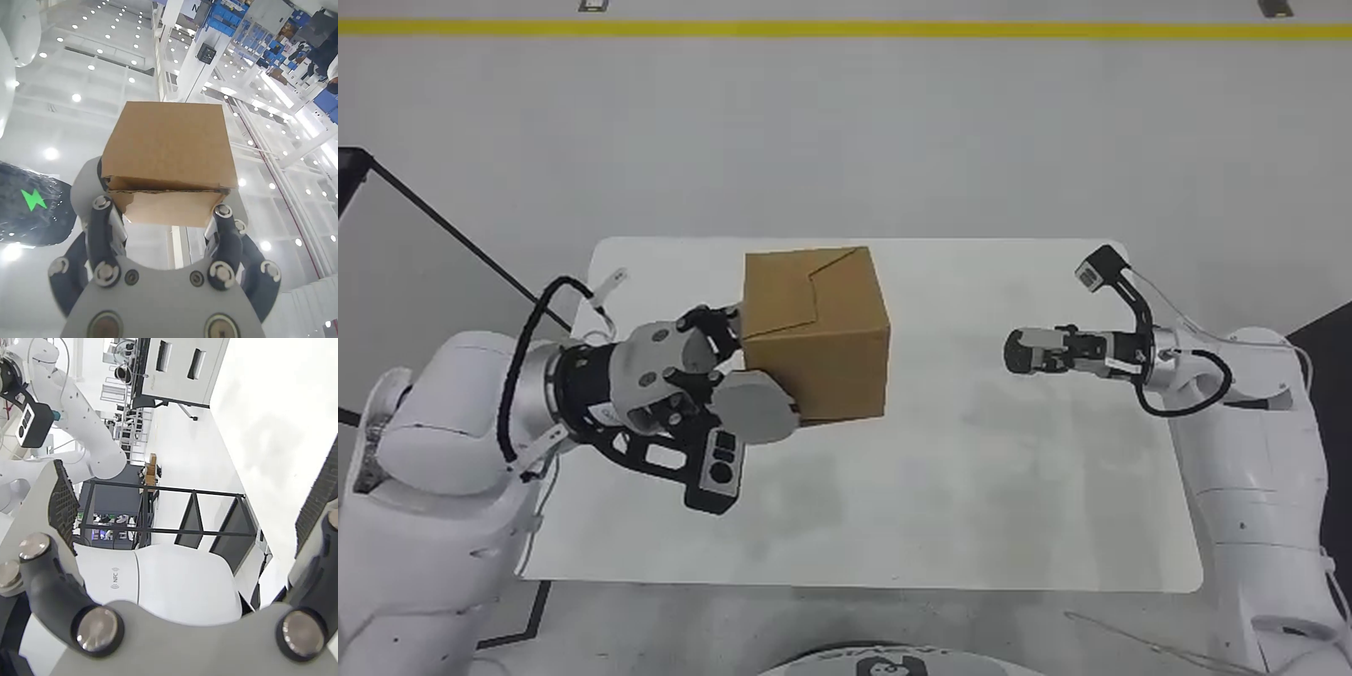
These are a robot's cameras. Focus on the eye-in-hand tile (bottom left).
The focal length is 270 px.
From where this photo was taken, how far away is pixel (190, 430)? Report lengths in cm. 335.4
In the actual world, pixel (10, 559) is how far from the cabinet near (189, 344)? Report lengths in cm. 101.0
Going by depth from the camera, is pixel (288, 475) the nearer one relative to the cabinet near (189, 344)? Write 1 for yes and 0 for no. 1
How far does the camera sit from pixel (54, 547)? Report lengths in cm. 8.6
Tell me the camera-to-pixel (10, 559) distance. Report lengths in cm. 8.9
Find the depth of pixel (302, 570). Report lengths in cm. 7.8
